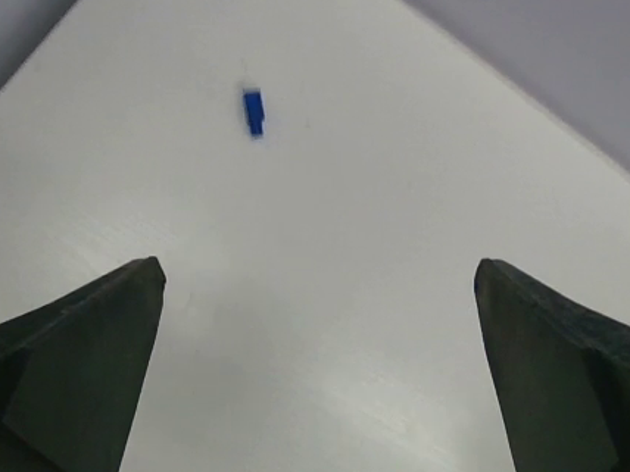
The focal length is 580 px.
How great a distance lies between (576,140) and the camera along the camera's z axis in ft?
1.668

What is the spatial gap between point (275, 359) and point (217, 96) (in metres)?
0.197

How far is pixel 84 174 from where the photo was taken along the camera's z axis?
1.302 feet

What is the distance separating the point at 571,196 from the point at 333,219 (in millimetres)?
224

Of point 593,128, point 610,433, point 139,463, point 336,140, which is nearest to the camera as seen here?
point 610,433

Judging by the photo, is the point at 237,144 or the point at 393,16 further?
the point at 393,16

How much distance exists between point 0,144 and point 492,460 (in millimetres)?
427

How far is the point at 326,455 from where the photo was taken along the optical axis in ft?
1.385

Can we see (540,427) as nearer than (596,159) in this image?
Yes

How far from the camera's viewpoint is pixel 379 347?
17.35 inches

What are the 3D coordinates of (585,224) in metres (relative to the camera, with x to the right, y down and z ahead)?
(0.241, -0.010, 0.502)

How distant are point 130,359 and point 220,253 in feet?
0.942

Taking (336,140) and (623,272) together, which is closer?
(336,140)

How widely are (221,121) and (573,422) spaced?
1.220ft

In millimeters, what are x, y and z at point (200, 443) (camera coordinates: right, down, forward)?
(-77, 140, 400)

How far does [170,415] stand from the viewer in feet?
1.302

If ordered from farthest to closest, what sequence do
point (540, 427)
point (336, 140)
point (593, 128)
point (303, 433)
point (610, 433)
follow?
point (593, 128) > point (336, 140) > point (303, 433) > point (540, 427) > point (610, 433)

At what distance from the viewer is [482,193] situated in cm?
47.8

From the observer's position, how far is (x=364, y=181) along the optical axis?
451 millimetres

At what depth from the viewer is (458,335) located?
0.459m

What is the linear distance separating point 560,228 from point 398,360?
18.9 centimetres

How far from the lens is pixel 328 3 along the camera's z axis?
0.457m

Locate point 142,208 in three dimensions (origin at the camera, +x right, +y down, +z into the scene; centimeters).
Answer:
(-12.0, -2.0, 40.5)
